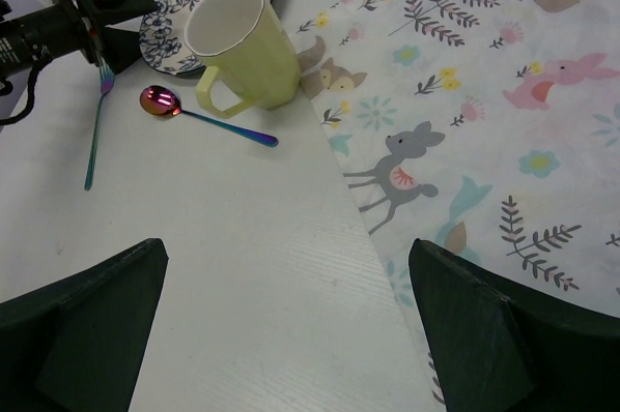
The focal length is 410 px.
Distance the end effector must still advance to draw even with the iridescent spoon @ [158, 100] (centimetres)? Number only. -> 32.4
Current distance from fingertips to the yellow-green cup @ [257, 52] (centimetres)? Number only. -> 25.1
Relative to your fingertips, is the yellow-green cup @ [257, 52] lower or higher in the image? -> higher
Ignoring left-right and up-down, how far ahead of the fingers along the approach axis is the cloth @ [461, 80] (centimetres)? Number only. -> 22.8
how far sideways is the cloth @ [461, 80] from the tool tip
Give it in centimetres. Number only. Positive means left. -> -15.5
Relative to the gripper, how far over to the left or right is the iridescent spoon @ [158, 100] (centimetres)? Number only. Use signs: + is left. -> 15.6
